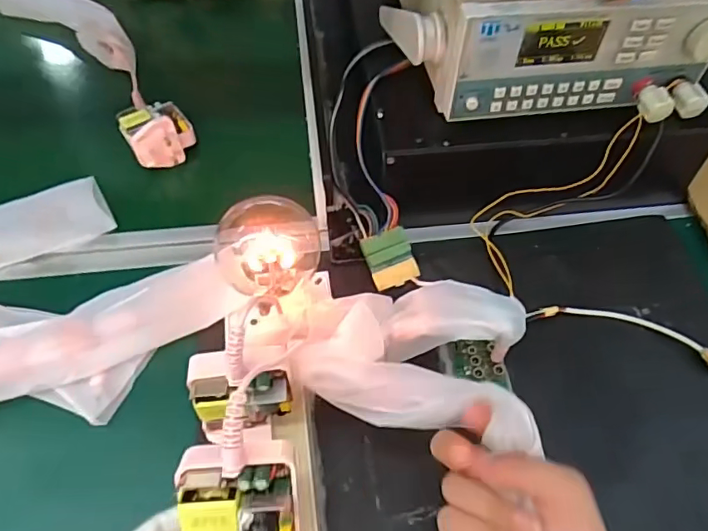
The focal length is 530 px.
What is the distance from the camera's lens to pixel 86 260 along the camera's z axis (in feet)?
1.634

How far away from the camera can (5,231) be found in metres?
0.478

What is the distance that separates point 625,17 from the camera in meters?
0.362

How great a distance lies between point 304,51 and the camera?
1.877ft

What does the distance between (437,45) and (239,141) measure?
488mm

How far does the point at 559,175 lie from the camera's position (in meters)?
0.454

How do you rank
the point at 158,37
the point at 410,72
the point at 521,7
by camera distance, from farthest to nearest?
the point at 158,37, the point at 410,72, the point at 521,7

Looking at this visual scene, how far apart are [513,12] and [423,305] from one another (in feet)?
0.691

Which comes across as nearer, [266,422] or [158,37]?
[266,422]

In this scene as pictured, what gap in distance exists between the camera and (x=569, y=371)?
0.472m

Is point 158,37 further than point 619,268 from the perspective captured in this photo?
Yes

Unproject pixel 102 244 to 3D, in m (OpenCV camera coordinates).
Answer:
(-0.227, -0.019, 0.500)

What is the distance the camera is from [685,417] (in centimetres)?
40.3

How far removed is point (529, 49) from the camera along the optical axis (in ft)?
1.222

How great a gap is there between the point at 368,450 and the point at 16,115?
947mm

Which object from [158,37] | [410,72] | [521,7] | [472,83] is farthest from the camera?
[158,37]

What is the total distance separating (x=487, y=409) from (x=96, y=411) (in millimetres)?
285

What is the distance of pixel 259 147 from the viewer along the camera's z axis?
0.818m

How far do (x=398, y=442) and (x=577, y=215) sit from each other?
0.910 ft

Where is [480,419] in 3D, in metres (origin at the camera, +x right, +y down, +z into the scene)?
(0.069, 0.084, 0.283)

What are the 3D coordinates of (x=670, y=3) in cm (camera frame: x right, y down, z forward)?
(22.4, -18.5, 35.9)

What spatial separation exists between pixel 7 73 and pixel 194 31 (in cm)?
39.1

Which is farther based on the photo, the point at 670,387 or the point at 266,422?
the point at 670,387
